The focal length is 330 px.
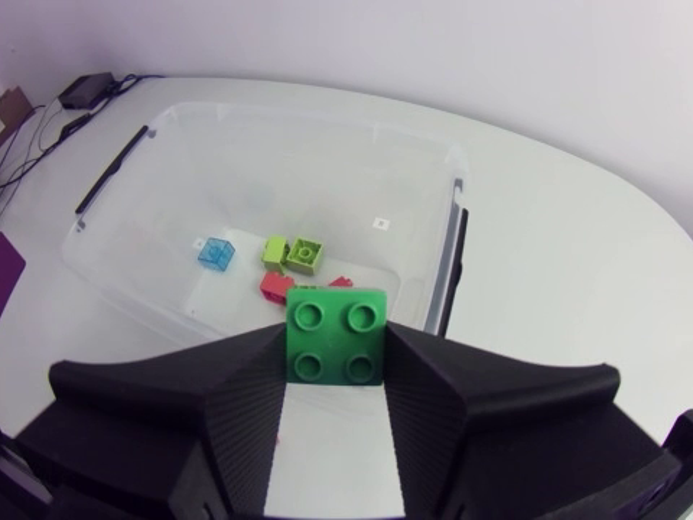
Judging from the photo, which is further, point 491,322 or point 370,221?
point 491,322

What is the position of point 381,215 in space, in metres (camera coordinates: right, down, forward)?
(0.032, -0.039, 0.292)

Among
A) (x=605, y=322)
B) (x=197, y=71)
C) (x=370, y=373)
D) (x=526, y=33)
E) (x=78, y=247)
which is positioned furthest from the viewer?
(x=197, y=71)

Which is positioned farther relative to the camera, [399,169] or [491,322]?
[491,322]

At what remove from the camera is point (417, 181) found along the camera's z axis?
0.246m

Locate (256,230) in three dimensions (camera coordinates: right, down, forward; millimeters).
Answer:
(-110, -36, 389)

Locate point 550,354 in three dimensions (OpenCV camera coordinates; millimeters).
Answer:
(226, 108, 304)

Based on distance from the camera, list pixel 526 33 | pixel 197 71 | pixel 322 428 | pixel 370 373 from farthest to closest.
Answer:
pixel 197 71
pixel 526 33
pixel 322 428
pixel 370 373

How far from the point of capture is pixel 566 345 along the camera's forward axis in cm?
30.6

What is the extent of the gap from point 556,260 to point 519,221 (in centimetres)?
7.3

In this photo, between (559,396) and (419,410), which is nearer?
(559,396)

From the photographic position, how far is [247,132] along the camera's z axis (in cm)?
26.4

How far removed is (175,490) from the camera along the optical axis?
2.8cm

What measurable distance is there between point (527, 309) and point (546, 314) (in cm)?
2.6

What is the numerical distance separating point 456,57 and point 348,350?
0.498 metres

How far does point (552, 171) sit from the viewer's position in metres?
0.432

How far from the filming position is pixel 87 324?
344 mm

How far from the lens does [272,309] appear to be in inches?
13.76

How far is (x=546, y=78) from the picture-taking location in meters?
0.378

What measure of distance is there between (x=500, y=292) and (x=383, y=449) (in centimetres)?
21.1

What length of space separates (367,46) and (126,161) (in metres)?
0.419

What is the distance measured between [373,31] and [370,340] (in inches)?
20.15

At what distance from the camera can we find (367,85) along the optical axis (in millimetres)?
534
